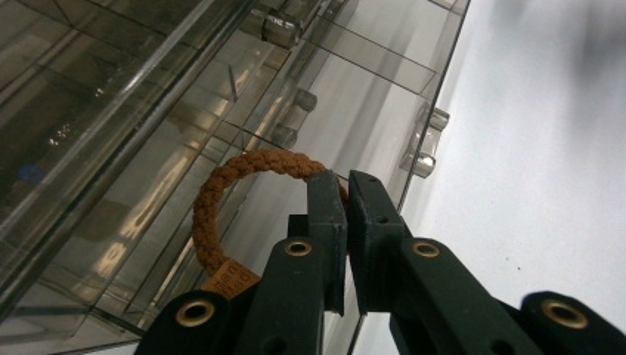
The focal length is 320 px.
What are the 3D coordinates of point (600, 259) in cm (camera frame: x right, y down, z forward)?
(16.4, 4.7, 18.2)

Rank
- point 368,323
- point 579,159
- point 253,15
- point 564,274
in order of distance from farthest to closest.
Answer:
point 579,159, point 564,274, point 368,323, point 253,15

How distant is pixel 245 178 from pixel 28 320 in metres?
0.12

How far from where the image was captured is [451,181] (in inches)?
7.46

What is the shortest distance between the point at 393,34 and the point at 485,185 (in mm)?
122

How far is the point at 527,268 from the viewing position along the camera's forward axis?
17.5 cm

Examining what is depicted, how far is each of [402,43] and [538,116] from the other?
0.10 meters

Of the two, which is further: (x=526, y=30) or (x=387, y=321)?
(x=526, y=30)

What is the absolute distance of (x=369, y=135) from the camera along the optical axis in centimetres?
19.5

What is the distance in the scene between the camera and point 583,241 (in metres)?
0.18

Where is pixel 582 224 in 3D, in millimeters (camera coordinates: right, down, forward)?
(160, 28, 189)

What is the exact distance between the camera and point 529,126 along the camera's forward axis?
21.2cm

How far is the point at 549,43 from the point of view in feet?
0.80

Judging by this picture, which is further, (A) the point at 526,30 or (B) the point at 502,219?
(A) the point at 526,30

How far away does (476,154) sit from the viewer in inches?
7.83

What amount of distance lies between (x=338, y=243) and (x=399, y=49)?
0.19 metres

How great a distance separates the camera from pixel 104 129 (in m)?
0.07

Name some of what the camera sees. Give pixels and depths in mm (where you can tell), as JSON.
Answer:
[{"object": "tan tag", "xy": [229, 280], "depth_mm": 83}, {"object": "braided brown bracelet", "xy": [222, 184]}]
